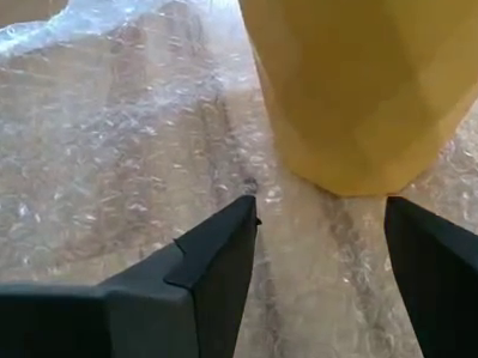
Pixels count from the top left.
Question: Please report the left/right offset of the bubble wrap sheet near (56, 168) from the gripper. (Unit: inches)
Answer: 4.3in to the left

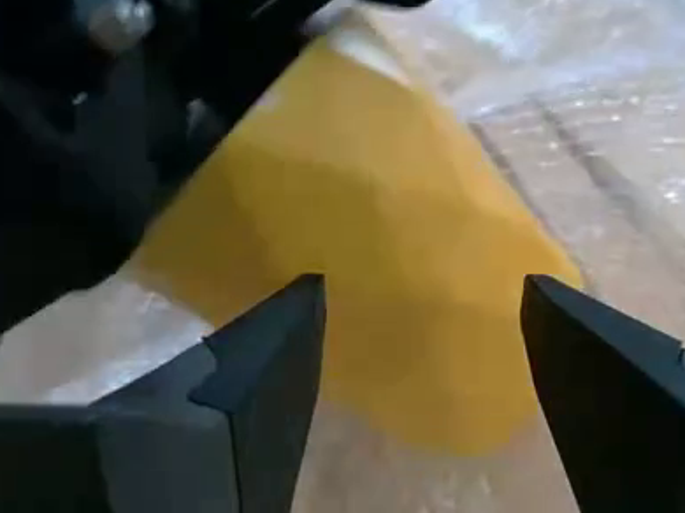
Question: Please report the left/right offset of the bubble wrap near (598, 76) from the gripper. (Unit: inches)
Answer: 3.7in to the right

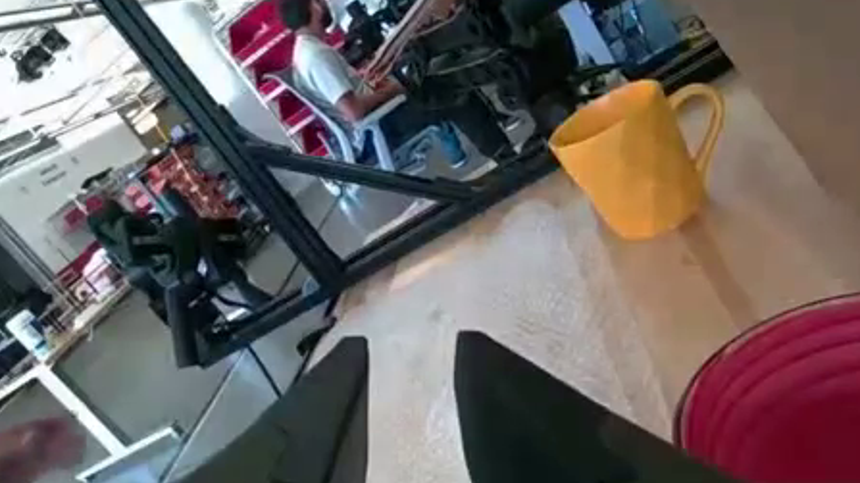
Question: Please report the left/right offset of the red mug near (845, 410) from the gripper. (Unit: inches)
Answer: 5.5in to the right

